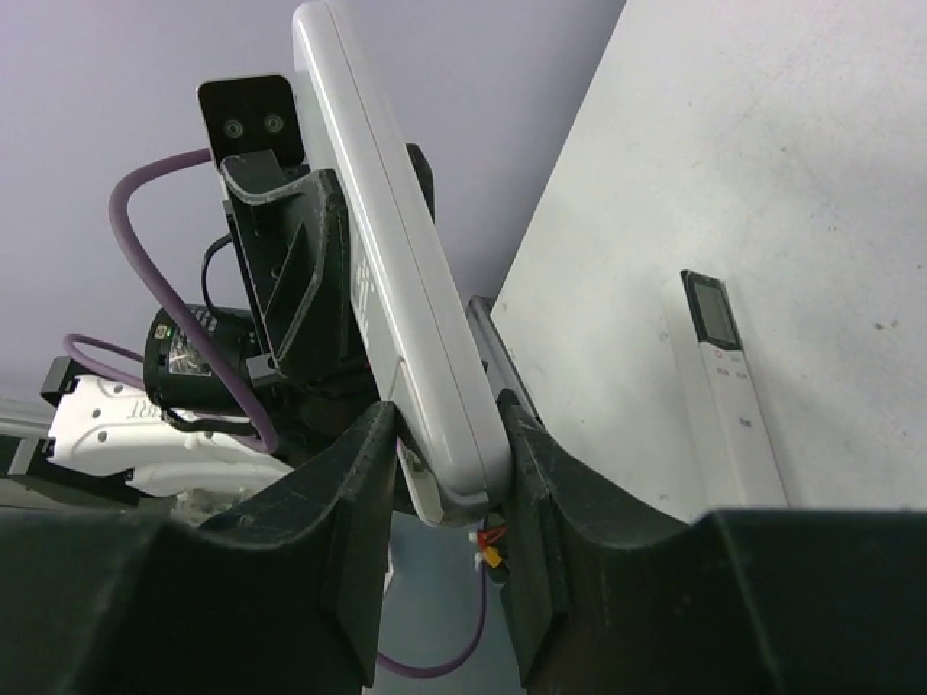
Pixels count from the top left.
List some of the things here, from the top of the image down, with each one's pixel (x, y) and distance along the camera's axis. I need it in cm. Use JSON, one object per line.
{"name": "white rectangular device", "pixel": [454, 448], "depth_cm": 10.8}
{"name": "white rectangular device", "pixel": [736, 459], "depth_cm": 27.2}

